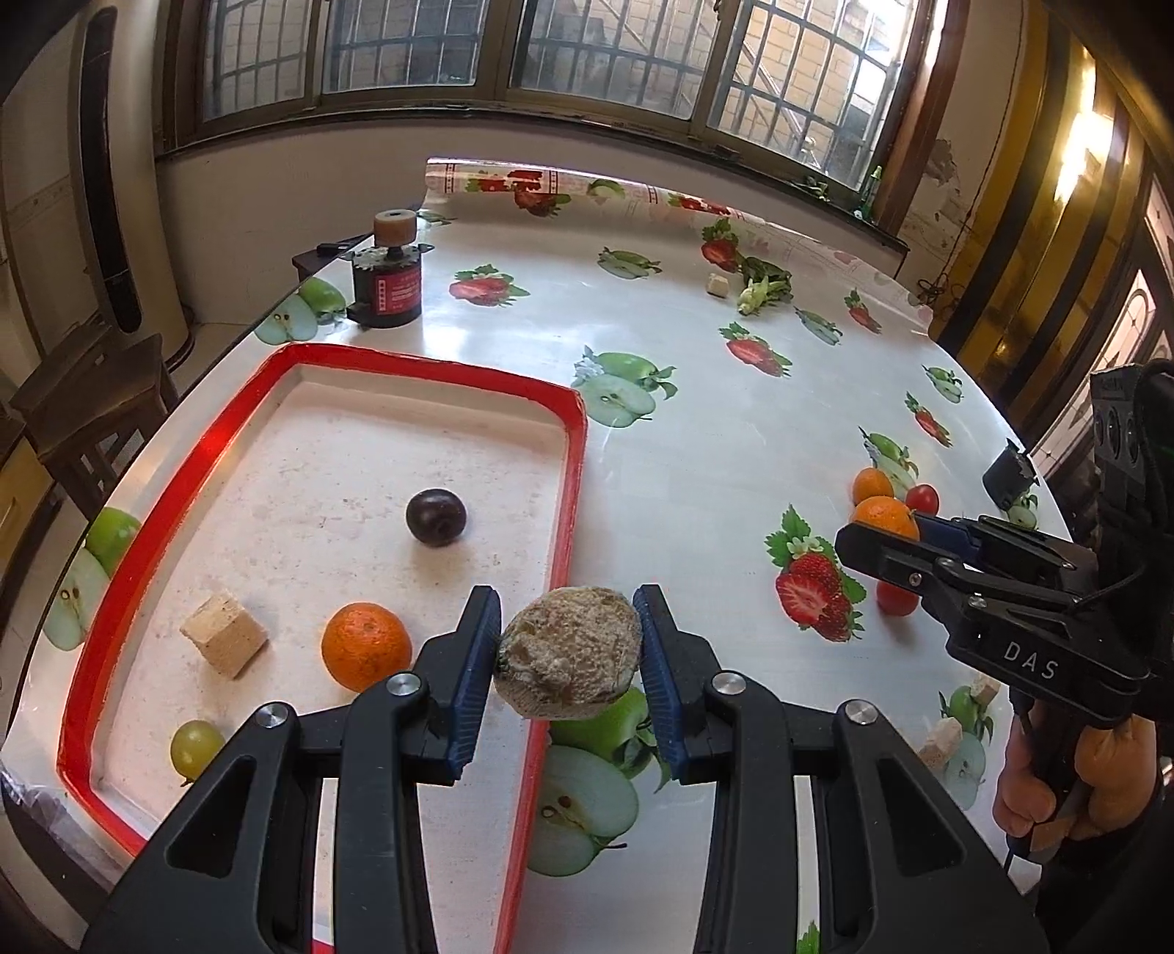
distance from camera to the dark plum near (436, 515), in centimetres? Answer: Approximately 20.0 centimetres.
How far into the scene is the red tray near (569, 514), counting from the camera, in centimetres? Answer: The red tray near (569, 514) sits about 20.9 centimetres away.
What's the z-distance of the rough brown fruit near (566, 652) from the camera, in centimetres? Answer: 9.9 centimetres.
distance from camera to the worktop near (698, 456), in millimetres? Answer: Around 291 millimetres.
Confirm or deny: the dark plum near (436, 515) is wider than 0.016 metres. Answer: Yes.
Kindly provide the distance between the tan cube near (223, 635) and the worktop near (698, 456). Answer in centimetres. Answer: It comes to 28.5 centimetres.
